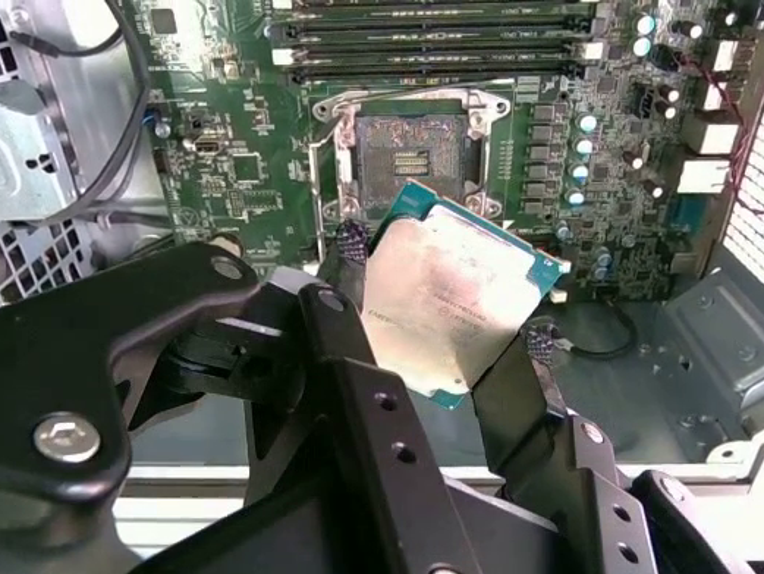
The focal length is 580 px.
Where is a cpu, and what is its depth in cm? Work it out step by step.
Position in the image: (450, 298)
Edge pixels: (367, 259), (511, 338)
Span in pixels = sqrt((511 - 367)^2 + (338 - 259)^2) = 164 px
Actual span: about 4.1 cm
Depth = focal length * actual span / span in pixels = 580 * 4.1 / 164 = 14.5 cm
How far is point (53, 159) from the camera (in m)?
0.245
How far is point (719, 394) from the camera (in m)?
0.260
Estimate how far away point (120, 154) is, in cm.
27.7
